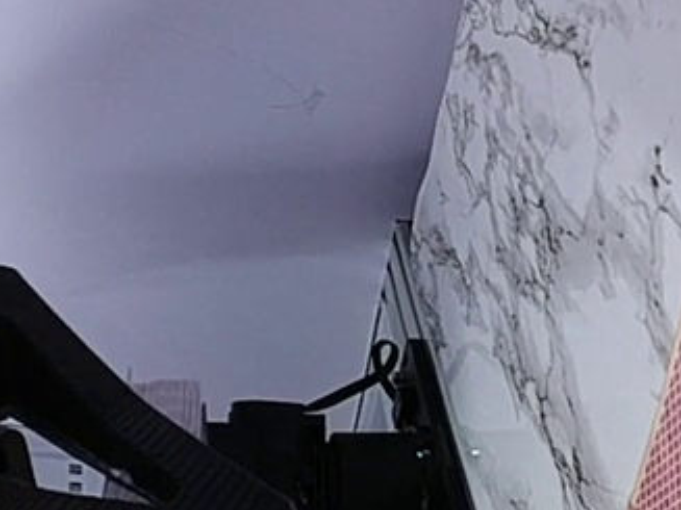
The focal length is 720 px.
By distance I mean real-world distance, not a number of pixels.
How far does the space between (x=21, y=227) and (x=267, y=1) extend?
272 millimetres

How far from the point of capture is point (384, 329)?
60.9 centimetres

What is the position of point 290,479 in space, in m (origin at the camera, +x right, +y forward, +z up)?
(-0.028, 0.375, -0.121)

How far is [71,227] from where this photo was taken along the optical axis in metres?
0.551

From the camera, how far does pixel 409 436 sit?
1.385 ft

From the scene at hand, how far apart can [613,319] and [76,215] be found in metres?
0.436

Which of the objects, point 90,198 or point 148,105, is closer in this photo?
point 148,105

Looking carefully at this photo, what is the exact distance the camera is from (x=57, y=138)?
1.642ft

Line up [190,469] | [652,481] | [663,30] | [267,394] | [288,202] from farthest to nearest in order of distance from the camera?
[267,394]
[288,202]
[663,30]
[652,481]
[190,469]

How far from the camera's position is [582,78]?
0.879 feet

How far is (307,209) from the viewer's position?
1.863 ft

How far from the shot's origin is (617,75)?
0.240 meters

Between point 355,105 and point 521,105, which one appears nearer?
point 521,105

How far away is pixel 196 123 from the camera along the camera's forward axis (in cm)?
51.0

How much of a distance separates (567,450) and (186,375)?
1.524 ft

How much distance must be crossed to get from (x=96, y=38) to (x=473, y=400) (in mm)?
339

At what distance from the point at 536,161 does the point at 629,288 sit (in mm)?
101

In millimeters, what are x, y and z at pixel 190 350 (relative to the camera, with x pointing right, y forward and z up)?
(-138, 647, -88)

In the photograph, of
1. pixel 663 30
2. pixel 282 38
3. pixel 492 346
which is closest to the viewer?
pixel 663 30

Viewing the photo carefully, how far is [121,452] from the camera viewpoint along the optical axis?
9.9cm

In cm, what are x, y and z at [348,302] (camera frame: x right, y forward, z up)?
(0.7, 63.2, -4.2)

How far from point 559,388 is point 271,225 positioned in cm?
33.6

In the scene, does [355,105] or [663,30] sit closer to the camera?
[663,30]
